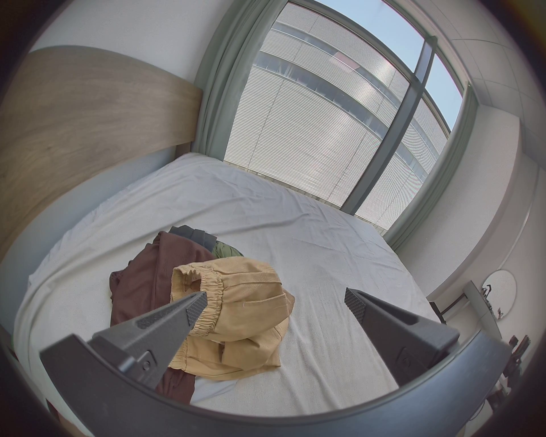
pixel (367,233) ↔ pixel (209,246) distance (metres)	1.345
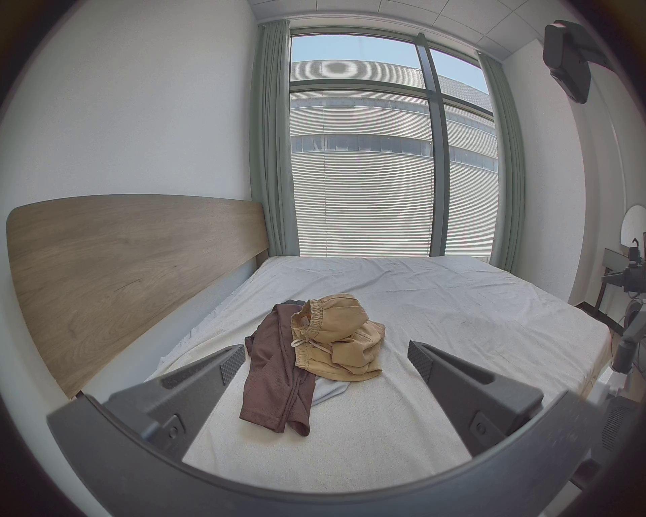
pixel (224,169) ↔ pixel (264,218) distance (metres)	0.566
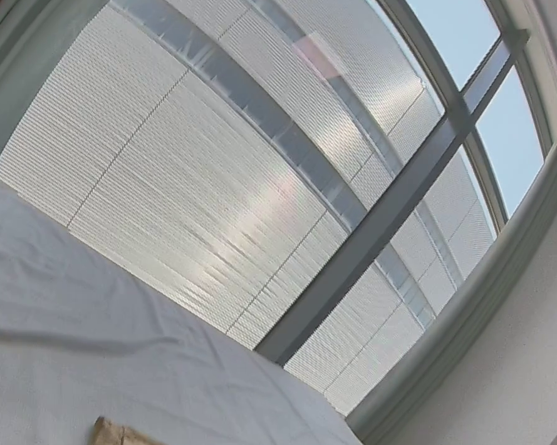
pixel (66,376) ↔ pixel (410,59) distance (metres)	1.886
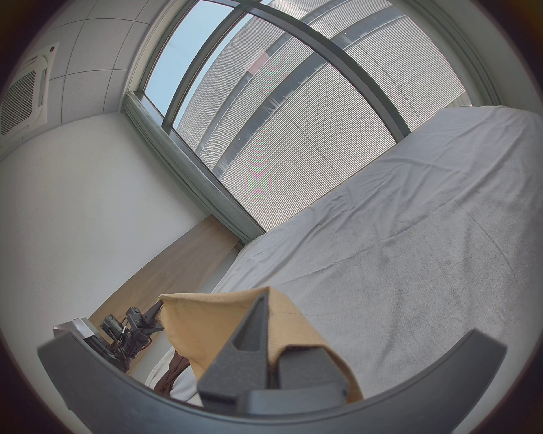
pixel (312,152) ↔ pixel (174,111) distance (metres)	1.502
